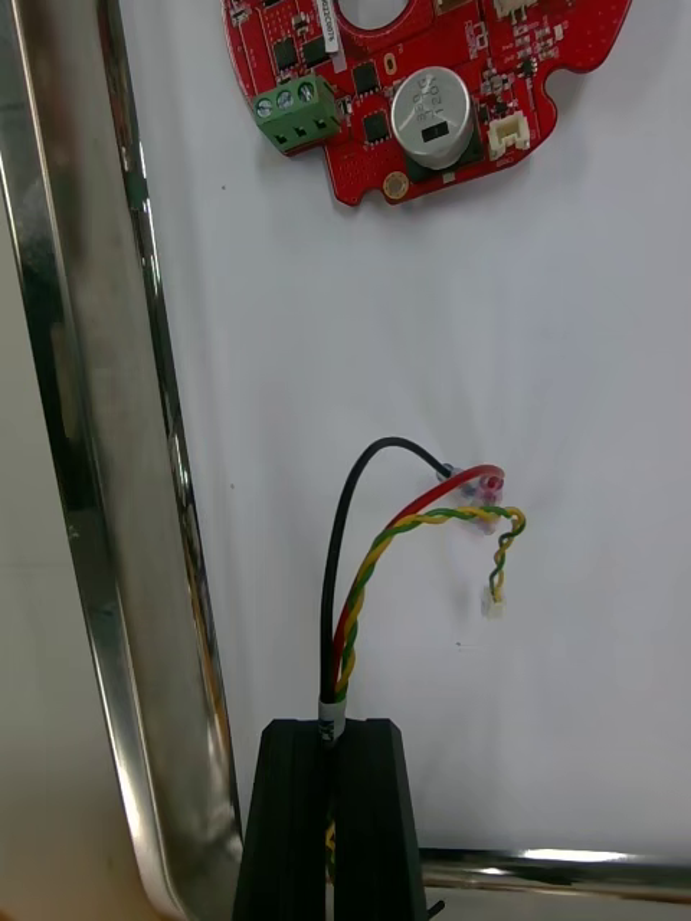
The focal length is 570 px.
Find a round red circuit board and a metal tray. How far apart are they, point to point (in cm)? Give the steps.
Round red circuit board: at (416, 87), depth ≈ 11.1 cm
Metal tray: at (87, 432), depth ≈ 13.5 cm
Offset in the image plane ≈ 10.1 cm
Depth offset = 13.5 − 11.1 = 2.4 cm
Total distance = √(offset in the image plane² + depth offset²) = √(10.1² + 2.4²) = 10.4 cm
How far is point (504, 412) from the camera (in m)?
0.149
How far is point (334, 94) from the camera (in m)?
0.132
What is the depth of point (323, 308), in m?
0.149
